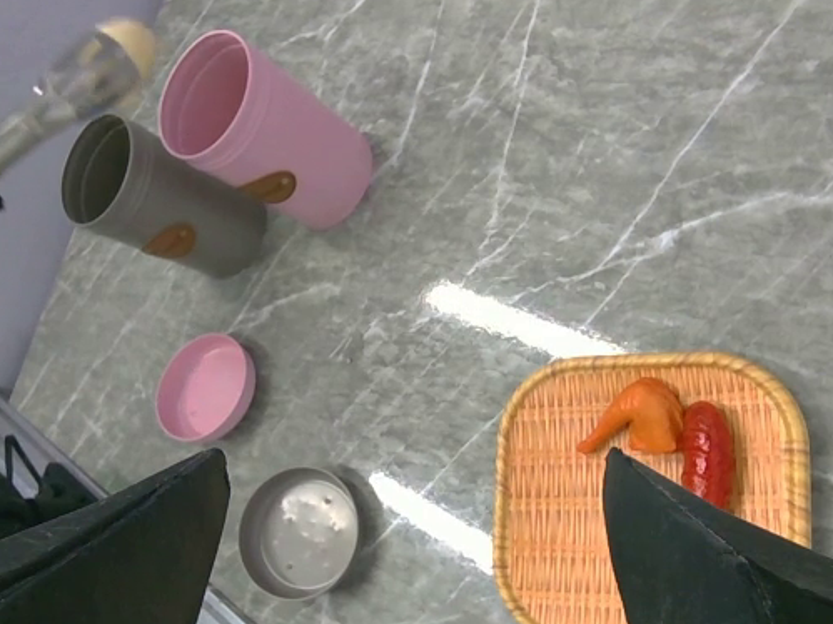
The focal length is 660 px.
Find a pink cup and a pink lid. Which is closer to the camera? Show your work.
Pink cup: at (239, 120), depth ≈ 48.6 cm
Pink lid: at (206, 392), depth ≈ 66.7 cm
Compare the depths: 48.6 < 66.7
Closer: pink cup
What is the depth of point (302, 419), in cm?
60.8
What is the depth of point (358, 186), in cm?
60.5
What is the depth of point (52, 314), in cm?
85.4
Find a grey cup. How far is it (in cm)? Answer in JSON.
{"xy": [131, 192], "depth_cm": 54.8}
